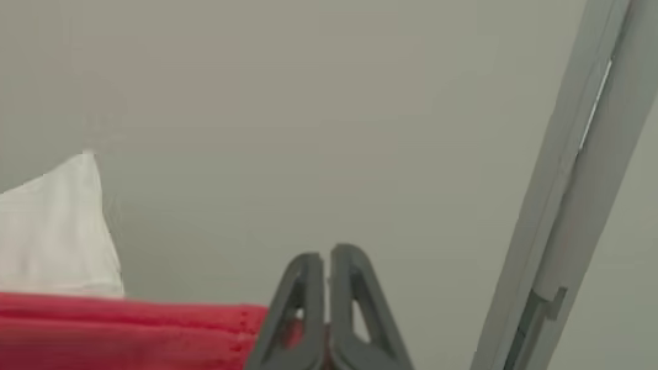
(1) Check whether the distance from the camera to the spot at pixel (x=435, y=172) exceeds 40 cm.
(1) Yes
(2) No
Solution: 1
(2) I'm wondering how far the spot at pixel (x=157, y=25) is from the spot at pixel (x=435, y=172).
(1) 17 cm
(2) 25 cm
Solution: 2
(3) does the spot at pixel (x=46, y=77) sit further than 100 cm away from the lens
(1) Yes
(2) No
Solution: 2
(4) Kindly provide the distance between the spot at pixel (x=277, y=248) and the spot at pixel (x=284, y=121).
(1) 11 cm
(2) 7 cm
Solution: 1
(5) In the actual world, the spot at pixel (x=46, y=77) is how far from the spot at pixel (x=196, y=137)?
(1) 47 cm
(2) 13 cm
(3) 25 cm
Solution: 2
(6) Estimate the camera's range to the spot at pixel (x=196, y=137).
(1) 50 cm
(2) 18 cm
(3) 30 cm
(4) 85 cm
Solution: 1
